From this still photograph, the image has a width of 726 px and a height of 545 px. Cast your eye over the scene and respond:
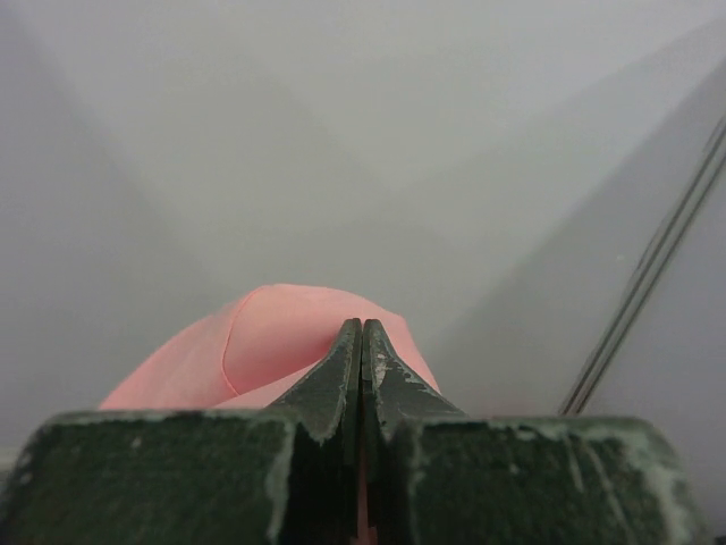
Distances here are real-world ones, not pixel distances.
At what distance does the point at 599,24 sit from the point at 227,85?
0.46 metres

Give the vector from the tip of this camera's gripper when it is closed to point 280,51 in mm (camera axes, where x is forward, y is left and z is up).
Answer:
(324, 94, 256)

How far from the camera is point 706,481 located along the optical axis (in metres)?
0.71

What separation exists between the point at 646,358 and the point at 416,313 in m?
0.46

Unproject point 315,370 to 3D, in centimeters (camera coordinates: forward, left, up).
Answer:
(10.1, 1.2, -2.2)

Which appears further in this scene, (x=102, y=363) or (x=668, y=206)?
(x=668, y=206)

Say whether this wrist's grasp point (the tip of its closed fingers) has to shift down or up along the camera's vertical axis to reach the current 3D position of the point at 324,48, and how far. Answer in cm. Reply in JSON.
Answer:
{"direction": "up", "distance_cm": 26.3}

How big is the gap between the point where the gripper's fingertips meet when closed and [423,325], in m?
0.58

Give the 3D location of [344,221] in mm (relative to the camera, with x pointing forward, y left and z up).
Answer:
(599, 35, 67)

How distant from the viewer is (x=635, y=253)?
0.79 metres

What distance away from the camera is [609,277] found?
0.80m

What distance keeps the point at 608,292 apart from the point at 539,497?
35.40 inches

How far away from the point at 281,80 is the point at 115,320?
389 mm

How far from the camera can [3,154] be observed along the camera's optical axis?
1.553ft

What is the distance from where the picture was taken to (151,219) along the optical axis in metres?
0.54

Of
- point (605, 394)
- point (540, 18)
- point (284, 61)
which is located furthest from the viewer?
point (605, 394)

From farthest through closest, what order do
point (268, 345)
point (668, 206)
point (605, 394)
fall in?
point (605, 394)
point (668, 206)
point (268, 345)

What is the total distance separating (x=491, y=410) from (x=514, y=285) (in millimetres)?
294

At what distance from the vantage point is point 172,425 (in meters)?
0.03

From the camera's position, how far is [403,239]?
2.081 ft

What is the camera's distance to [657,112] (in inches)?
25.19

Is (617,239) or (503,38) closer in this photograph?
(503,38)

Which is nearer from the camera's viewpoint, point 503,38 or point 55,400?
point 503,38

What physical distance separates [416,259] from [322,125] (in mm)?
239

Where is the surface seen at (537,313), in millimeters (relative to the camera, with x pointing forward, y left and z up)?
(786, -297, -75)

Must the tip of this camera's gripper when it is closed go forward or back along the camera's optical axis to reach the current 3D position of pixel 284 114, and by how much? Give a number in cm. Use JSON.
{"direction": "forward", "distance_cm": 36.0}

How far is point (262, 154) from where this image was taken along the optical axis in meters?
0.53
